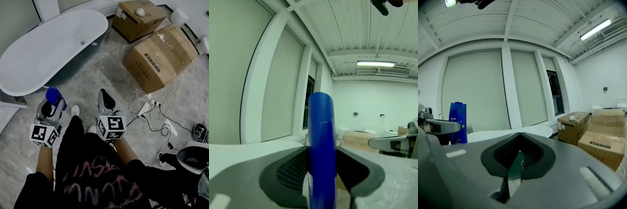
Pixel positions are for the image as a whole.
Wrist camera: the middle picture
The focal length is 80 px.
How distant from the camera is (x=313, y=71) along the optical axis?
92.60 inches

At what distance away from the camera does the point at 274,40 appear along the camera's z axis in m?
0.962

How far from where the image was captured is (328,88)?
3.000 m

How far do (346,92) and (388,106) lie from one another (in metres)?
1.811

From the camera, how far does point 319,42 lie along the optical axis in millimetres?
1745

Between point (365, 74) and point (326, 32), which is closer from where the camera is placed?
point (326, 32)

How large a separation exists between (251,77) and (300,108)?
1.002m

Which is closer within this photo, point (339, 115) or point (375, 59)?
point (375, 59)

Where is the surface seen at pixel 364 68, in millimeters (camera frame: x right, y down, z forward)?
(1901, -1398, 2673)

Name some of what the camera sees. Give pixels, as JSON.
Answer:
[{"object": "blue bottle", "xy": [322, 156]}]

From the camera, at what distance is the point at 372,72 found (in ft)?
8.487

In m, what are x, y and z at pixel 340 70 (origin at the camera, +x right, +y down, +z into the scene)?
(1.124, -1.429, 3.245)

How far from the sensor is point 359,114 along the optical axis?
2976mm

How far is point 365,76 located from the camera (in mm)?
2678

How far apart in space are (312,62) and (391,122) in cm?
360.2

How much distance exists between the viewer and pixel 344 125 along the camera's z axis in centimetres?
316.6

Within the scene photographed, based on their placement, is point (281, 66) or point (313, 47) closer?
point (281, 66)

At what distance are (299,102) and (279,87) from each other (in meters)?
0.493
